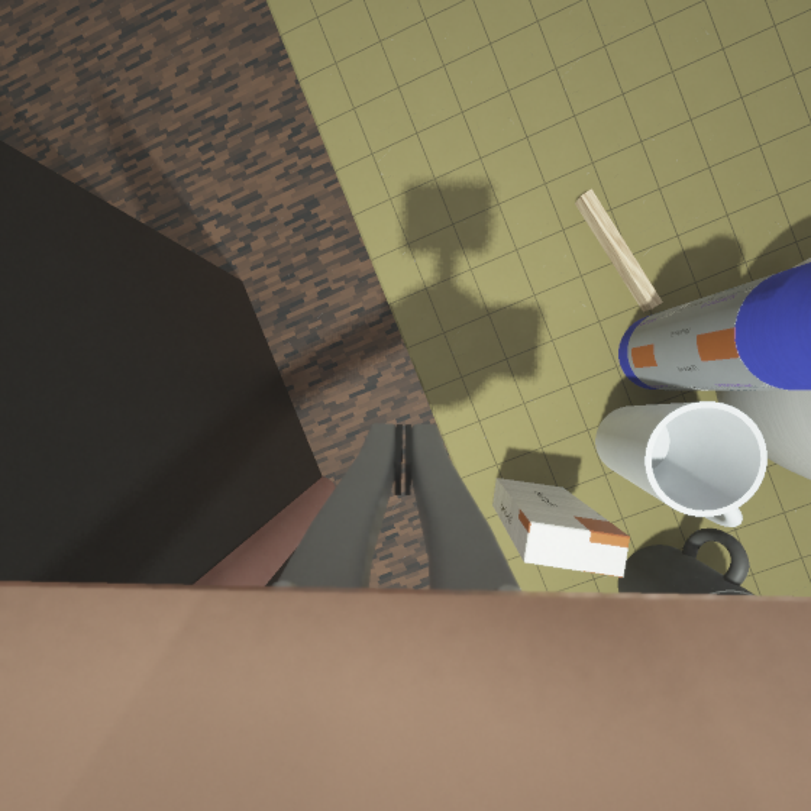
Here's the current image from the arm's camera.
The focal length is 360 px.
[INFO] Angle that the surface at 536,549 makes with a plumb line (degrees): 90
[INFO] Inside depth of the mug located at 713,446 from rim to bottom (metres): 0.078
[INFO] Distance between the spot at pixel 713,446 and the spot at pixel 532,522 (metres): 0.164
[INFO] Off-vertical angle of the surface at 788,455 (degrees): 8
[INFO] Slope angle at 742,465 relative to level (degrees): 86
